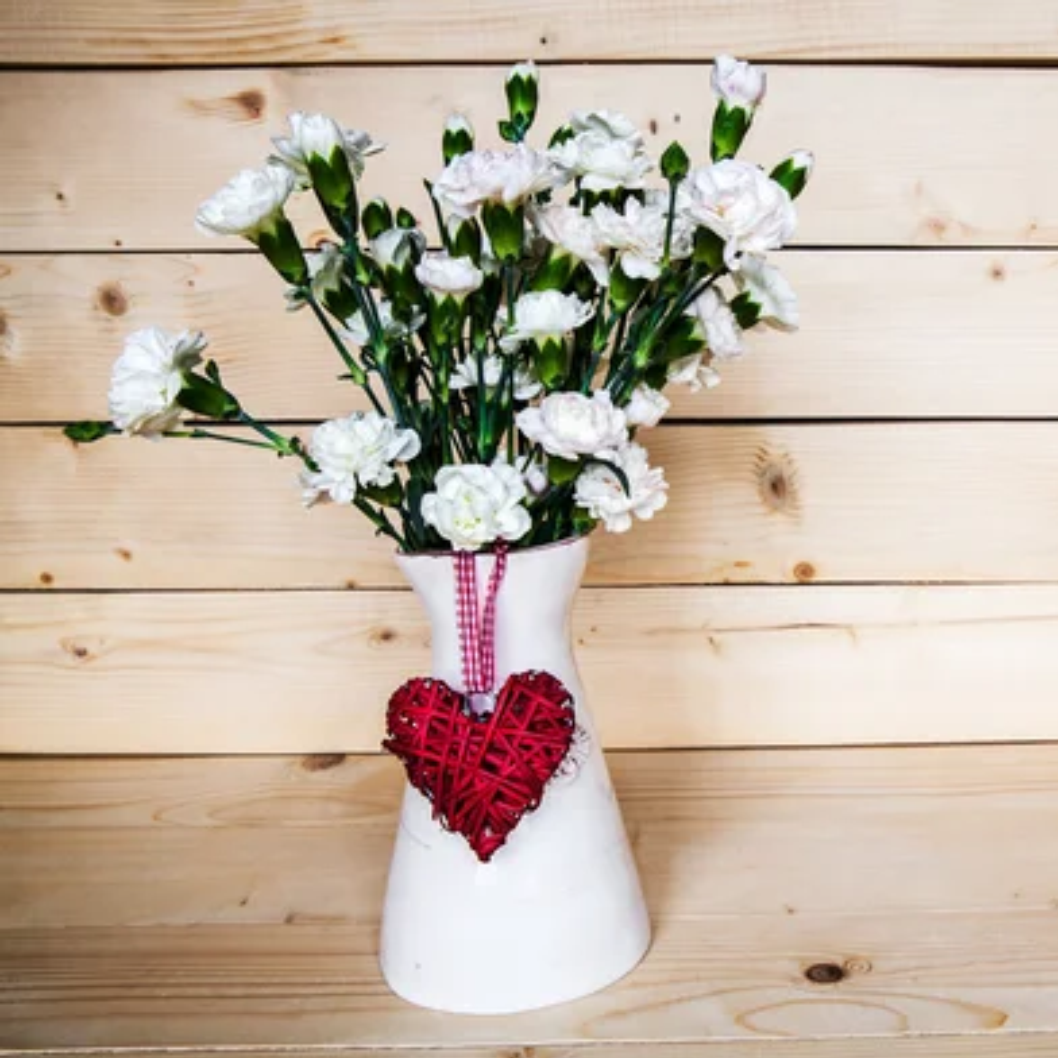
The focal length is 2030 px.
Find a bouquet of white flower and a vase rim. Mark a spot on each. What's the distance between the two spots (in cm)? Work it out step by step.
Bouquet of white flower: at (495, 317), depth: about 97.5 cm
Vase rim: at (492, 551), depth: about 94.1 cm
Difference in the image plane: about 11.3 cm
Depth difference = 97.5 - 94.1 = 3.4 cm
Distance = sqrt(difference in the image plane^2 + depth difference^2) = sqrt(11.3^2 + 3.4^2) = 11.8 cm
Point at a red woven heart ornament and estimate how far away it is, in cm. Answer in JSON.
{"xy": [481, 751], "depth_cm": 92.9}
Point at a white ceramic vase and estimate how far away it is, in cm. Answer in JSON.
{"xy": [554, 848], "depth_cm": 97.9}
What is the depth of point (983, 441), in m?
1.29
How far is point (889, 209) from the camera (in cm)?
125.0
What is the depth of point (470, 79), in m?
1.22
